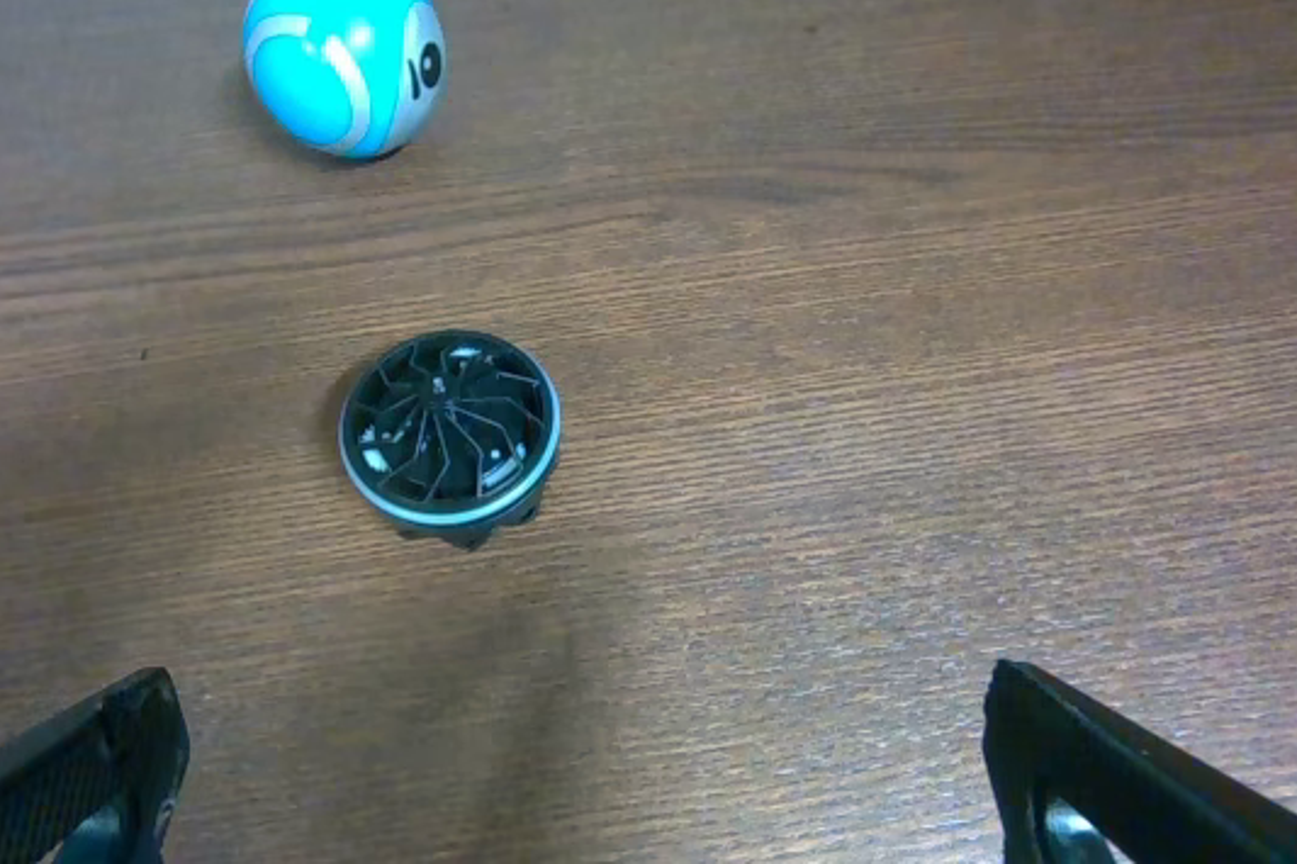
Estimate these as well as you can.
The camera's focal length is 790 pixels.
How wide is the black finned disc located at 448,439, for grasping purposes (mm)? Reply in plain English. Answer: Measured across, the black finned disc located at 448,439 comes to 52 millimeters.
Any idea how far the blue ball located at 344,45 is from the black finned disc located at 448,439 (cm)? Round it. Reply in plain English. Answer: The vector from the blue ball located at 344,45 to the black finned disc located at 448,439 has a length of 12 centimeters.
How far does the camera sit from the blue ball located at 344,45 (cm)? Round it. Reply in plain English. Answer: The blue ball located at 344,45 is at a depth of 22 centimeters.
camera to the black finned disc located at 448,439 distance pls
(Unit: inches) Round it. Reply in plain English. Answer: From the lens, the black finned disc located at 448,439 is about 7 inches away.
